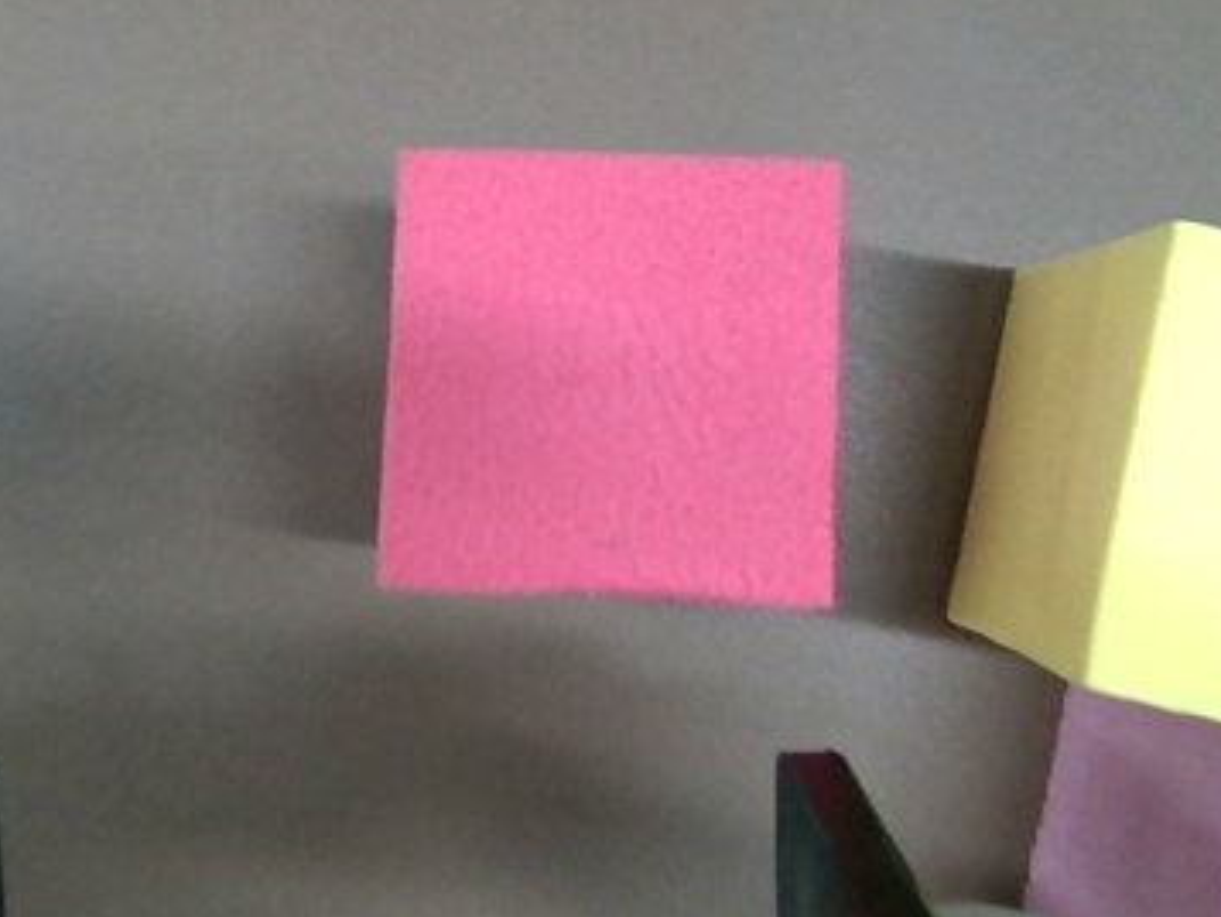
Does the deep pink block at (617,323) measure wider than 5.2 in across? no
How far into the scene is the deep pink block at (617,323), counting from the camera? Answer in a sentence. Along the camera's viewing axis, the deep pink block at (617,323) is 7.1 in out.
